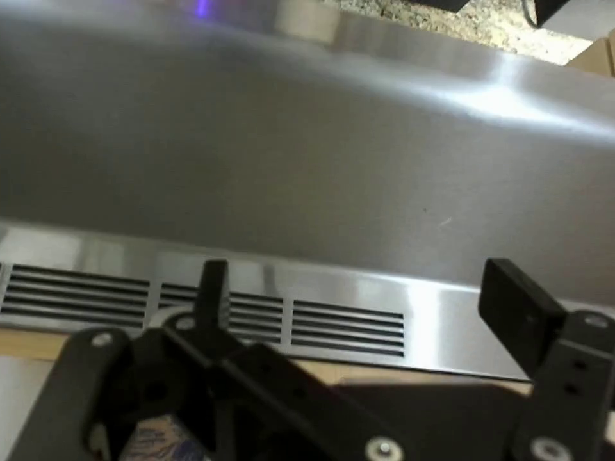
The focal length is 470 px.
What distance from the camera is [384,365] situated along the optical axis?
326mm

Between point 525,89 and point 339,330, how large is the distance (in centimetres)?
18.0

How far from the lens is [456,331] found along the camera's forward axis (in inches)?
13.67

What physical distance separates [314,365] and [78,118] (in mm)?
209

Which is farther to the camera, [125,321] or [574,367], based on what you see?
[125,321]

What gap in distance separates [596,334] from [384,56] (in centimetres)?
14.9

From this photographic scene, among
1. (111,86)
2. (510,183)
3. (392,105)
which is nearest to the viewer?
(111,86)

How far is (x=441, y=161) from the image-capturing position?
0.256 meters

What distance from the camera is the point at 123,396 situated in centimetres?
10.3

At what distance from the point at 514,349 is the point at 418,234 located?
0.536ft

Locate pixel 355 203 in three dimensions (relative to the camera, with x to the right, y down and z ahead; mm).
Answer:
(28, -16, 279)

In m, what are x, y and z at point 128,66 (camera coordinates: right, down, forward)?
(-0.076, -0.070, 0.195)

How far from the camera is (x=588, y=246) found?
1.070 ft

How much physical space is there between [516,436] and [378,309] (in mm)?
258

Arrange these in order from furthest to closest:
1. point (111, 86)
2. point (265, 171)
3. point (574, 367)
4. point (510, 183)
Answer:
point (510, 183) > point (265, 171) > point (111, 86) > point (574, 367)

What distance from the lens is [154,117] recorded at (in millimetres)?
218

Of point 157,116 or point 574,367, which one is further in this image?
point 157,116

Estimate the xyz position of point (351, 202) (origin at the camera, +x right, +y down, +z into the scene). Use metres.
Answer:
(0.025, -0.016, 0.277)

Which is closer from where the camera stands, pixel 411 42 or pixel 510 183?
pixel 411 42

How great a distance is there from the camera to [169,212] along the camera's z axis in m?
0.274

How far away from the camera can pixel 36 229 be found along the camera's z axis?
0.899 feet

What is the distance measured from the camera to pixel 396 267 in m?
0.334

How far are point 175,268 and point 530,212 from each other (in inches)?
8.70
